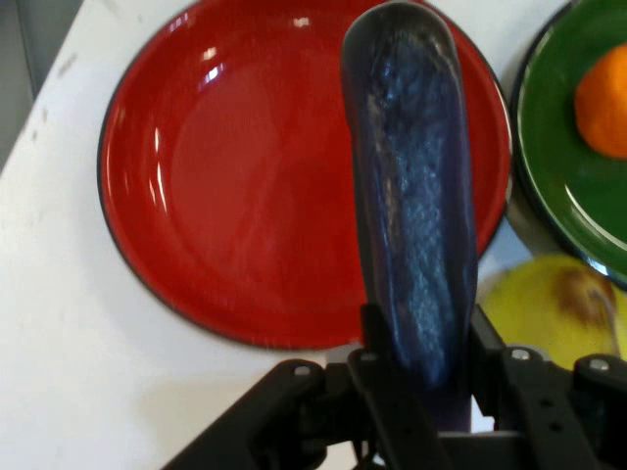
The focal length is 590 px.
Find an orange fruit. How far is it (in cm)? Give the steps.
Position in the image: (605, 97)
Endpoints: (600, 59), (600, 152)
Apparent size = 152 - 59 = 93 px
Physical size ≈ 5.4 cm
Distance from the camera = focal length × physical size / apparent size = 590 × 5.4 / 93 = 34.3 cm
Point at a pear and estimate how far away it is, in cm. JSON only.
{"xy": [558, 308], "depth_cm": 26.8}
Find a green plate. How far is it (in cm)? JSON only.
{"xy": [549, 136], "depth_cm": 36.3}
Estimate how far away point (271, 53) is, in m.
0.399
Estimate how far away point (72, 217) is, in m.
0.387
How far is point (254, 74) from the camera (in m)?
0.398
